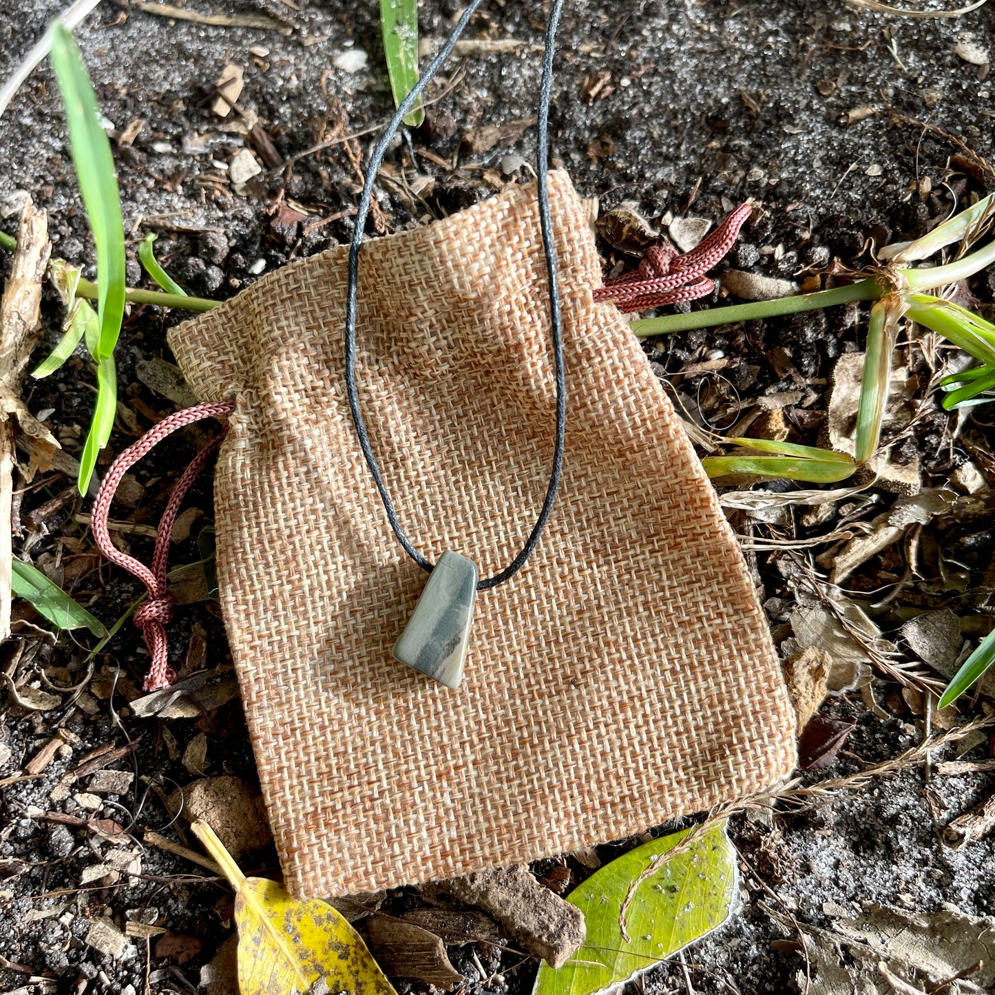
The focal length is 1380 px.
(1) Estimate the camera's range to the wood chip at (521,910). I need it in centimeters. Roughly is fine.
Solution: 26 cm
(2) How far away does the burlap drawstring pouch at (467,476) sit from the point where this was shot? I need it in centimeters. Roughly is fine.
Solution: 27 cm
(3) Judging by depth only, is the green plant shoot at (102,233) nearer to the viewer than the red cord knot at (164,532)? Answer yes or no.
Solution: yes
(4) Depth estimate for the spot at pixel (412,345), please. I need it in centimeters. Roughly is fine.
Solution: 27 cm
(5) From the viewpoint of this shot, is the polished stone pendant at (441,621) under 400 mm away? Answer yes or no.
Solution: yes
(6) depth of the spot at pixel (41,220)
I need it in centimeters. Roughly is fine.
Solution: 29 cm
